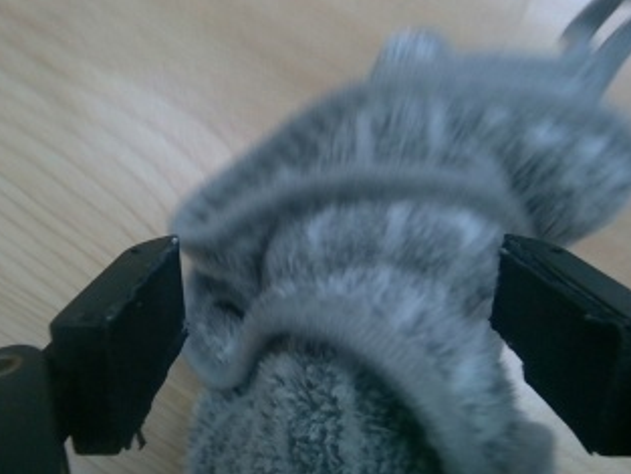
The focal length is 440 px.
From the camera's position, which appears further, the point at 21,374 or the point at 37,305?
the point at 37,305

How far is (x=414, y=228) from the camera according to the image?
0.104m

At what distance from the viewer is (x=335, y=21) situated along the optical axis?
0.603 feet

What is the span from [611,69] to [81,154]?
0.703ft

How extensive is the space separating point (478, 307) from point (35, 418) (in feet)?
0.271

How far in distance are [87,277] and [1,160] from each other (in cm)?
5.8

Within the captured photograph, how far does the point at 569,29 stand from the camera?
18.8 centimetres

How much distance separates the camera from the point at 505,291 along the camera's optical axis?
0.299 ft

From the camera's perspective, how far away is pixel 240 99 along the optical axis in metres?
0.170

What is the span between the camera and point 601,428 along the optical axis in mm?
68

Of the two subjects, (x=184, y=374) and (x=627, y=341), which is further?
(x=184, y=374)

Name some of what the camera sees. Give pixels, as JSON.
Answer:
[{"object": "grey fuzzy sock", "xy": [400, 287]}]

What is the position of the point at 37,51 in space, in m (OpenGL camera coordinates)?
(-0.112, 0.075, -0.172)

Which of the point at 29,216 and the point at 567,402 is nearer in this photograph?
the point at 567,402

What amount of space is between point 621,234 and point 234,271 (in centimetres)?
14.0

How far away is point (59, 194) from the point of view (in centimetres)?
15.5

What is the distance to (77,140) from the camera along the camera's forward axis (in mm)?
161

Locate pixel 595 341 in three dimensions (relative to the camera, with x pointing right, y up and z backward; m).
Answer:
(0.043, -0.016, -0.068)
